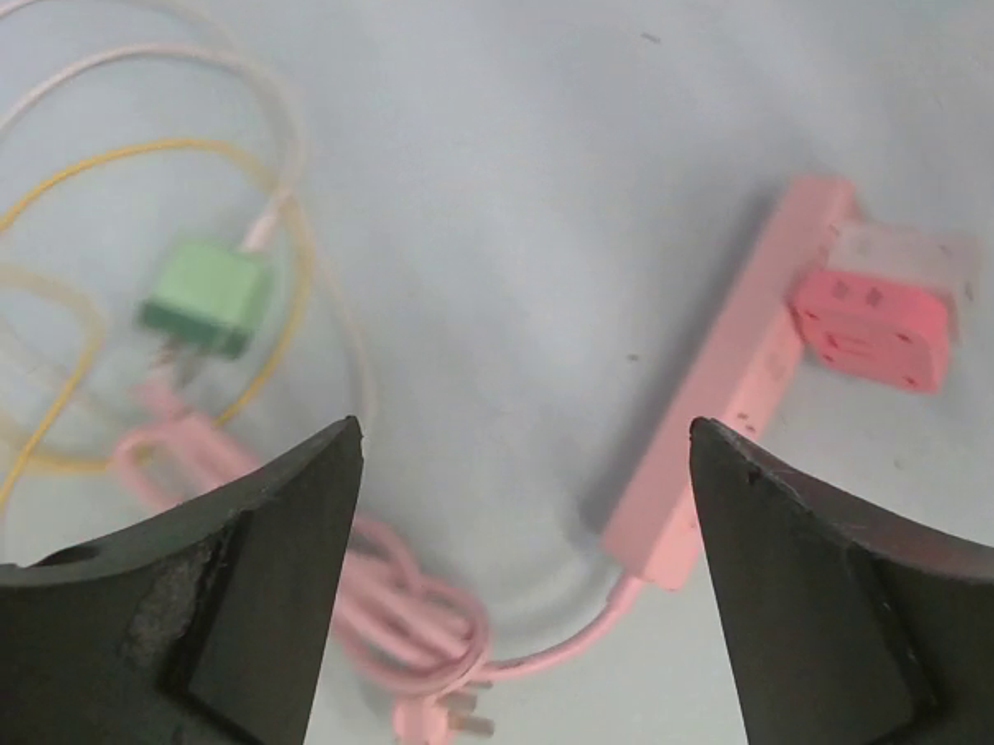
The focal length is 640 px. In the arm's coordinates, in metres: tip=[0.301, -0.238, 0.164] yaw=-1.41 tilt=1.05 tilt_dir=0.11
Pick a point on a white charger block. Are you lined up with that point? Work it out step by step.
White charger block: at (933, 260)
Where the gripper would land if lowered vertically: (496, 447)
Error right in the picture ≈ 0.173 m
Error up in the picture ≈ 0.072 m
Picture right, in the arm's axes = (cos(yaw), sin(yaw)) = (cos(-1.41), sin(-1.41)) = (0.160, -0.987)
Picture up, in the arm's axes = (-sin(yaw), cos(yaw)) = (0.987, 0.160)
Move = error right · picture right + error up · picture up = 0.173 · (0.160, -0.987) + 0.072 · (0.987, 0.160) = (0.099, -0.159) m
New position = tip + move = (0.301, -0.238) + (0.099, -0.159) = (0.400, -0.397) m
Distance to move = √(0.099² + (-0.159)²) = 0.187 m
Lined up (within 0.02 m)? 0.187 ≥ 0.02, so no
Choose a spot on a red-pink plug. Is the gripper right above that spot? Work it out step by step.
Red-pink plug: at (879, 329)
Where the gripper would land if lowered vertically: (496, 447)
Error right in the picture ≈ 0.147 m
Error up in the picture ≈ 0.044 m
Picture right, in the arm's axes = (cos(yaw), sin(yaw)) = (cos(-1.41), sin(-1.41)) = (0.160, -0.987)
Picture up, in the arm's axes = (-sin(yaw), cos(yaw)) = (0.987, 0.160)
Move = error right · picture right + error up · picture up = 0.147 · (0.160, -0.987) + 0.044 · (0.987, 0.160) = (0.067, -0.138) m
New position = tip + move = (0.301, -0.238) + (0.067, -0.138) = (0.368, -0.376) m
Distance to move = √(0.067² + (-0.138)²) = 0.153 m
Lined up (within 0.02 m)? 0.153 ≥ 0.02, so no
